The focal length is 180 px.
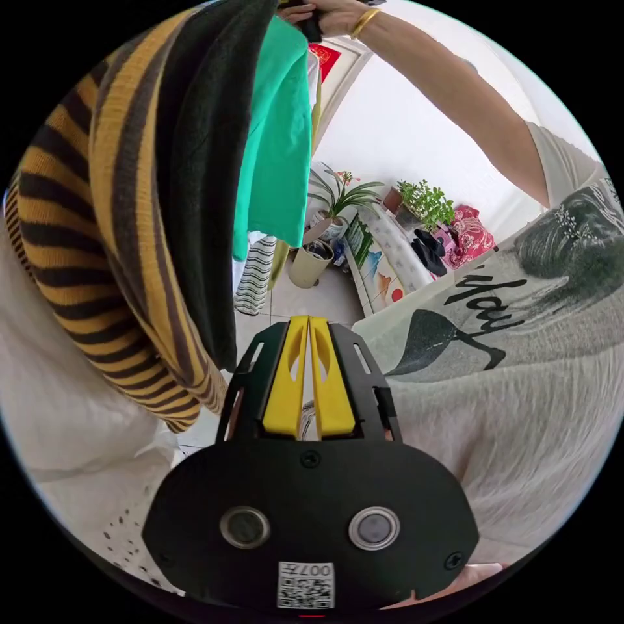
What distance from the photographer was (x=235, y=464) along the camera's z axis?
0.138 ft

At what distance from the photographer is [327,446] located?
49mm

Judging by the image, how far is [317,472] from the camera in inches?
1.66

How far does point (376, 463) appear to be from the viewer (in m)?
0.044

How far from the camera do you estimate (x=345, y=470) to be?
0.140ft

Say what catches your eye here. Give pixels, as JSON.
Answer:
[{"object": "green short sleeve shirt", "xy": [276, 136]}, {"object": "bin", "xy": [312, 263]}]

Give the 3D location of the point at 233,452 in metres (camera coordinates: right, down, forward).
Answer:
(-0.026, 0.043, 0.045)

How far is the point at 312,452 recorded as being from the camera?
0.048 m

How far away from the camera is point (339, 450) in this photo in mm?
48

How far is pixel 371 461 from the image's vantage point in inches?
1.75
